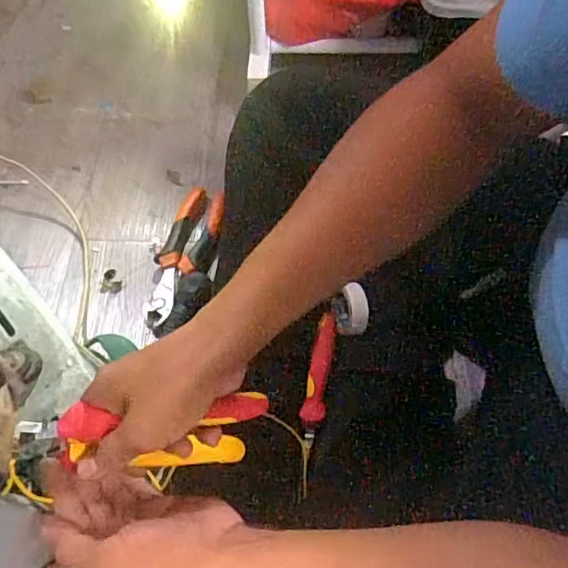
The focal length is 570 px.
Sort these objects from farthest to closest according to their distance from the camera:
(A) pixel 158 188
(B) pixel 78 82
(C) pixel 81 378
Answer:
(B) pixel 78 82 > (A) pixel 158 188 > (C) pixel 81 378

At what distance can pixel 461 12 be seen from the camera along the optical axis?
0.602 m

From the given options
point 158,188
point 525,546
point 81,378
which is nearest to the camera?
point 525,546

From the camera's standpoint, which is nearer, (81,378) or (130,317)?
(81,378)

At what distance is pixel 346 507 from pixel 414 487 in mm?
63

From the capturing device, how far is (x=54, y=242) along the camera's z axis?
67.7 centimetres

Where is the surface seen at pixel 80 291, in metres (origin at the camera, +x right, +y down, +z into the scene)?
(-0.230, 0.009, 0.638)

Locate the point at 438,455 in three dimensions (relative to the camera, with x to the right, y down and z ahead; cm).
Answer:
(13.5, 15.0, 49.3)

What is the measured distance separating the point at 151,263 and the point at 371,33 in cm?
41.1

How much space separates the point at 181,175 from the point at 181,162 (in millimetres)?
21

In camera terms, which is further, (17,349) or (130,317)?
(130,317)

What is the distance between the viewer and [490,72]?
36.1 cm

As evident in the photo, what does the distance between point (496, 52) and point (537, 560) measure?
0.309 meters

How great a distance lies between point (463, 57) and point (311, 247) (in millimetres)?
153

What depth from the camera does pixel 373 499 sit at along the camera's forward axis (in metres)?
0.501

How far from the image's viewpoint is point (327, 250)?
383mm

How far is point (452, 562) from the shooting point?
34.3 cm

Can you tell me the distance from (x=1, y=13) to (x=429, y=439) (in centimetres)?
89.8

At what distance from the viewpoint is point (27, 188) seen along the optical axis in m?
0.716

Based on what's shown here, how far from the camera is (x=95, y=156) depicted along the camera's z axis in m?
0.735

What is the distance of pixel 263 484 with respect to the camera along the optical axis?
51.1 centimetres

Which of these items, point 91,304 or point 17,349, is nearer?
point 17,349

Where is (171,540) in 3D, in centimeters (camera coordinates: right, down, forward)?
(-6.7, 15.4, 34.0)
